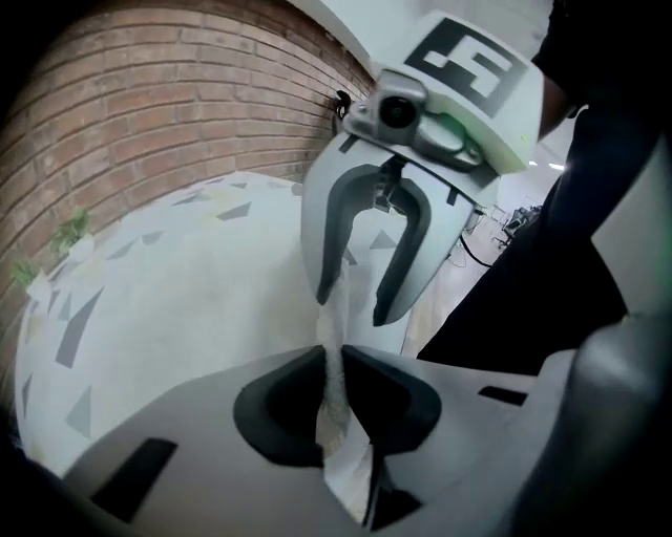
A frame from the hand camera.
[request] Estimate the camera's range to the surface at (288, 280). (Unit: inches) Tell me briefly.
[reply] I'd estimate 6.5 inches.
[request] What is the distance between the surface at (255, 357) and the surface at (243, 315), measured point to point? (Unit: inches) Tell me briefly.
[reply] Roughly 1.6 inches in a straight line.
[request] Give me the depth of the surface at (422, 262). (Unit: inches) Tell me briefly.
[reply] Somewhere near 4.0 inches.
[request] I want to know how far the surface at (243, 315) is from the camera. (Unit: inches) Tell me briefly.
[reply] I'd estimate 5.0 inches.
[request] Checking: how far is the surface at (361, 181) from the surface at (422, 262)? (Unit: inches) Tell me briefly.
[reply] Around 2.9 inches.
